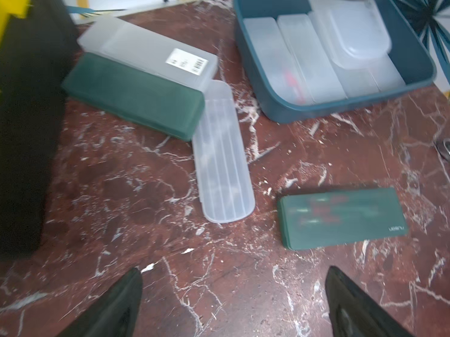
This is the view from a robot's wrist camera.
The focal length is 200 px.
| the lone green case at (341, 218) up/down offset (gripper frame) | 12.1 centimeters down |
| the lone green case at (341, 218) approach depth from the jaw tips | 17.0 centimeters |
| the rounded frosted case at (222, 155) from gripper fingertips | 22.6 centimeters |
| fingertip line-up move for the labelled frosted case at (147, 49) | 13.7 centimeters to the left; 9.0 centimeters up |
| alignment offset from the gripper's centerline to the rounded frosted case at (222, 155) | 1.6 centimeters to the left; 4.8 centimeters down |
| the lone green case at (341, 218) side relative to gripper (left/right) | right |
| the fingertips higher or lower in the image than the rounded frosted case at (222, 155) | lower |
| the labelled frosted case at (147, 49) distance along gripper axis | 30.4 centimeters |
